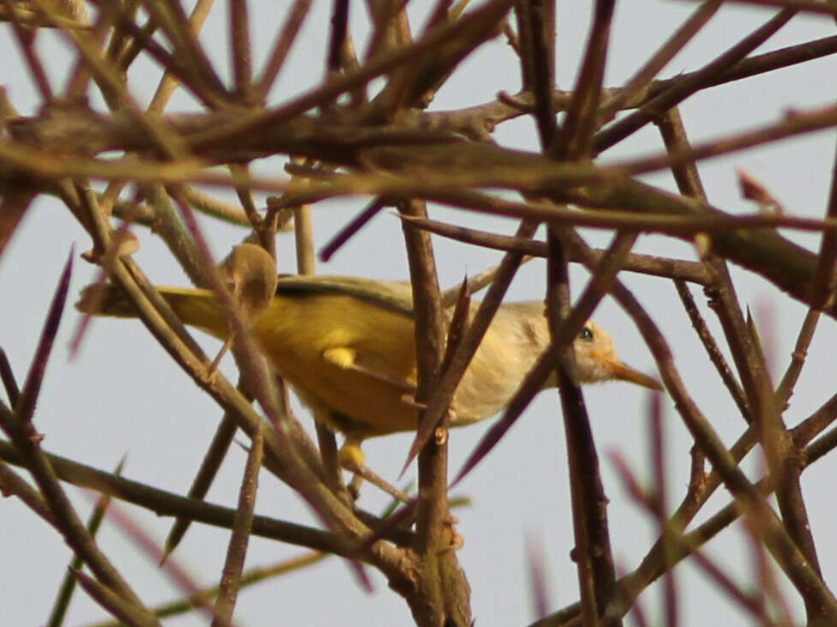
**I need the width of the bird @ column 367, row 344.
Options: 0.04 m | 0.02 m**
0.04 m

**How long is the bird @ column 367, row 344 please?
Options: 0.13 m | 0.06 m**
0.13 m

